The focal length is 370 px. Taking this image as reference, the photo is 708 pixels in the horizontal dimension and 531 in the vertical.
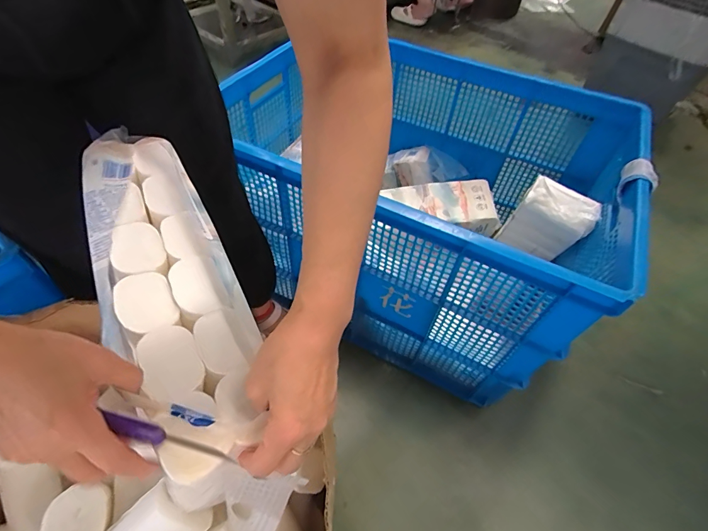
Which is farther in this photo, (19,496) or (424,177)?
(424,177)

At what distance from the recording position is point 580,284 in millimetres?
473

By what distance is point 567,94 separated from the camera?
0.770m

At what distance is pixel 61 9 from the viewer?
32.7 centimetres

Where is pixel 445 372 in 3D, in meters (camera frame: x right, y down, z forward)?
(0.212, 0.247, 0.854)

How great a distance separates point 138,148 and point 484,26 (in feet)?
6.374

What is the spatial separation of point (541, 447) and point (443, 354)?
1.018 feet

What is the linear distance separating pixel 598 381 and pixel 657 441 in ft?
0.494

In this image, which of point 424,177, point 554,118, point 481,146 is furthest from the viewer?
point 424,177

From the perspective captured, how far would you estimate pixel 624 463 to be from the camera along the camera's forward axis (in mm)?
788

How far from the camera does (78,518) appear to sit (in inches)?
13.82

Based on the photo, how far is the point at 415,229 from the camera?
22.28 inches

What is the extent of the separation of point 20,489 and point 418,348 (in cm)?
65.8

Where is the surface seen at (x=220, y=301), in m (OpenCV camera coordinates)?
(-0.127, 0.034, 0.352)

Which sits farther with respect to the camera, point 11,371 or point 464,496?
point 464,496

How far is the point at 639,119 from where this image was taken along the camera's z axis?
0.680 metres

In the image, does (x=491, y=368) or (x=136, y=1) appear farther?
(x=491, y=368)

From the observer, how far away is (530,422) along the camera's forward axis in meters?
0.839

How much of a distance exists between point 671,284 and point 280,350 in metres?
1.214

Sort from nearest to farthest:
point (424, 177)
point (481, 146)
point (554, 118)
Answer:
point (554, 118) < point (481, 146) < point (424, 177)

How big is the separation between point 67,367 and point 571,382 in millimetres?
968

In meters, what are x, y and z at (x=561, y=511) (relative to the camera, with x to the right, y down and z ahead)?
(0.420, 0.497, 0.749)

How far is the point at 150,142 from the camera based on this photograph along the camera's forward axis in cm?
43.3
